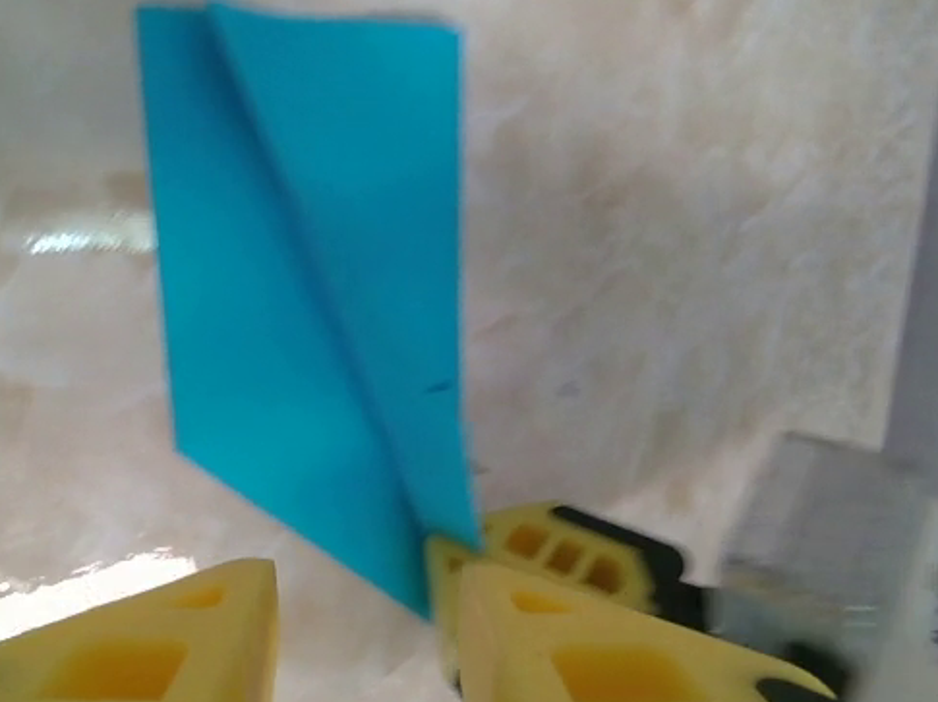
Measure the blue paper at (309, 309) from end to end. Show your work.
Physical size ≈ 13.4 cm
Endpoints: (298, 20), (318, 544)
Size in pixels = √((318 − 298)² + (544 − 20)²) = 524 px
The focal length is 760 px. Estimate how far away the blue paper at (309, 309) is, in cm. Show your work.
Distance from the camera = focal length × physical size ÷ size in pixels = 760 × 13.4 ÷ 524 = 19.4 cm
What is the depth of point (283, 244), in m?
0.183
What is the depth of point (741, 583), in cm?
11.7
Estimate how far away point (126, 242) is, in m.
0.157
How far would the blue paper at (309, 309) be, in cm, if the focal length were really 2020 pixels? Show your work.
Distance from the camera = focal length × physical size ÷ size in pixels = 2020 × 13.4 ÷ 524 = 51.7 cm
